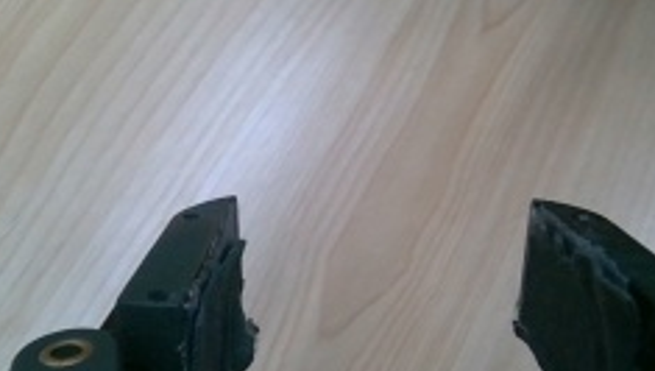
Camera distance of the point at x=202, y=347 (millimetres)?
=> Maybe 76 millimetres.
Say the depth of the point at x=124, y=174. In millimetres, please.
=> Around 184 millimetres.
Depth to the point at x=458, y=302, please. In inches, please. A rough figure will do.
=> Roughly 7 inches.
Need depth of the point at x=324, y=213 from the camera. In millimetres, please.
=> Depth: 187 millimetres.
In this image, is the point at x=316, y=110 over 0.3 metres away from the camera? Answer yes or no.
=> no
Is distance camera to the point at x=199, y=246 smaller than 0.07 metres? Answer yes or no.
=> no
